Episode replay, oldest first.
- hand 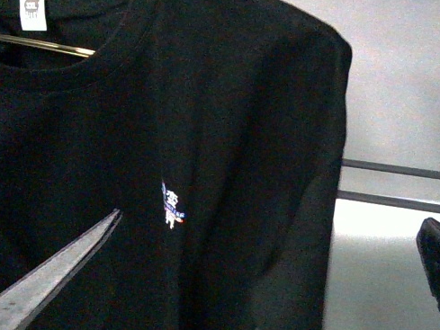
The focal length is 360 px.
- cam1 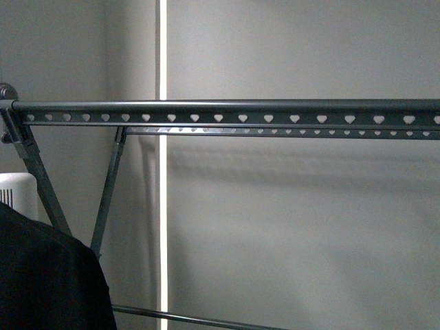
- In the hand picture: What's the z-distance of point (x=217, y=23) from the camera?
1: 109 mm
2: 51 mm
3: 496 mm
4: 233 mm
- 4: 233 mm
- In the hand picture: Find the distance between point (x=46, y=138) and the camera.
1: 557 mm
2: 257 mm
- 2: 257 mm
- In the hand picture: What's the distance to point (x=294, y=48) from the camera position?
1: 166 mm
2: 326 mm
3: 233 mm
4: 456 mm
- 3: 233 mm
